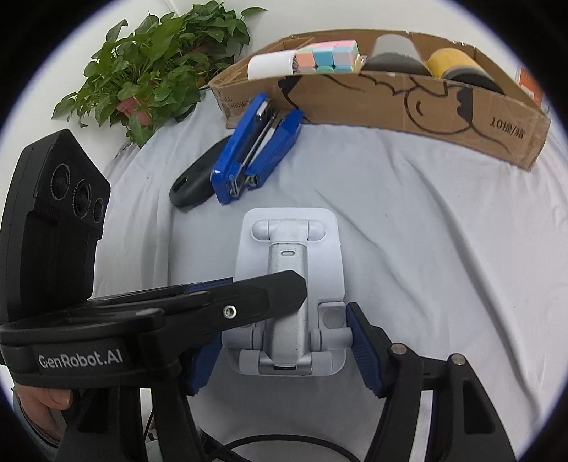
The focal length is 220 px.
For the point at [126, 177] and the point at [268, 95], whose distance to the camera is larger? -> The point at [126, 177].
For the point at [423, 345] and the point at [159, 280], whose distance to the camera is larger? -> The point at [159, 280].
For the point at [222, 136] and the point at [435, 351], whose distance to the camera is larger? -> The point at [222, 136].
Guess how far the point at [227, 73] is from the lens. (Unit: cm) -> 25.3 cm.
Between the point at [227, 73] and the point at [222, 136], what's the distance (cm)? -> 11.3 cm.
